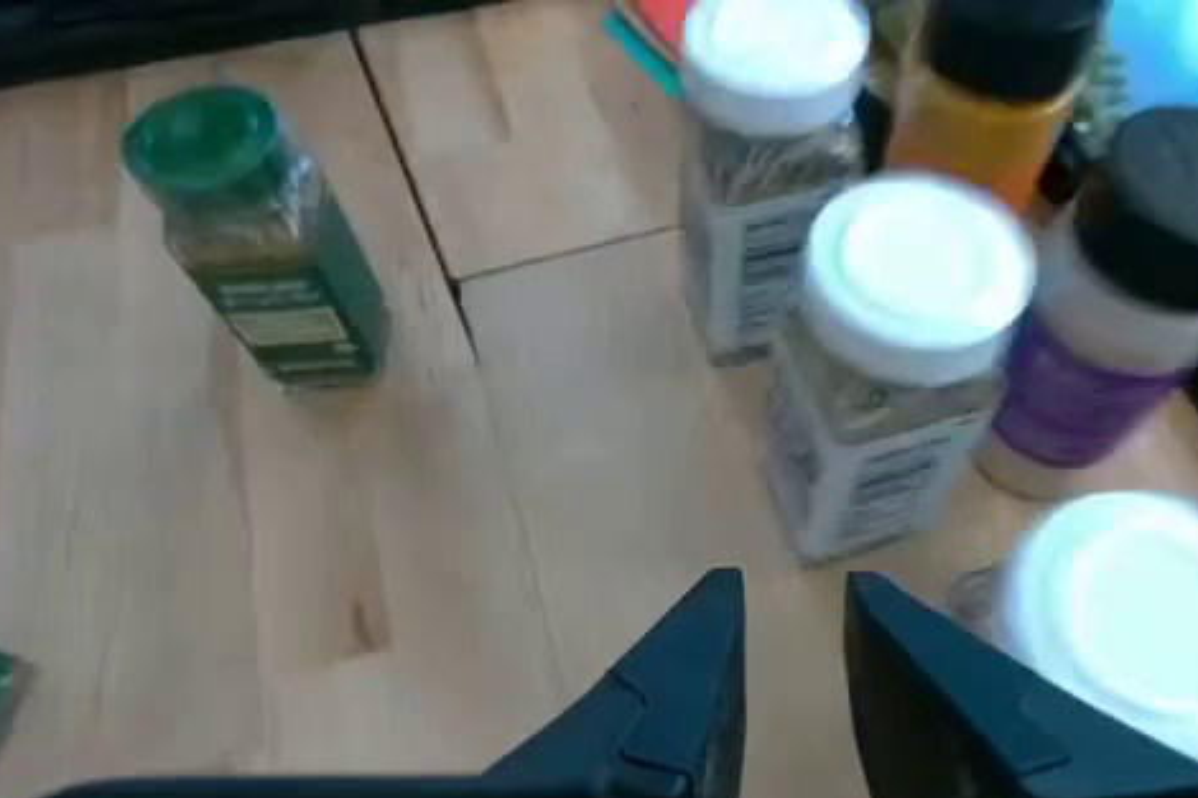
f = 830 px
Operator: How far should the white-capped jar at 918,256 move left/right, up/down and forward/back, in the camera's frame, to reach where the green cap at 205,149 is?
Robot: left 0.190 meters; up 0.051 meters; forward 0.077 meters
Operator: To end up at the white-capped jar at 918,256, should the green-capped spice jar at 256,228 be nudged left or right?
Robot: right
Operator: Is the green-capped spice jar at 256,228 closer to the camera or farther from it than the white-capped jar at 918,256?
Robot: farther
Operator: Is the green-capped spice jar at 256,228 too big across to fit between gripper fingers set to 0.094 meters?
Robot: nope
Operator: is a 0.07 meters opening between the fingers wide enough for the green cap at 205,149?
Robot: yep
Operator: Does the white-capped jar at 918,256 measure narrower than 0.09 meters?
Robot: yep
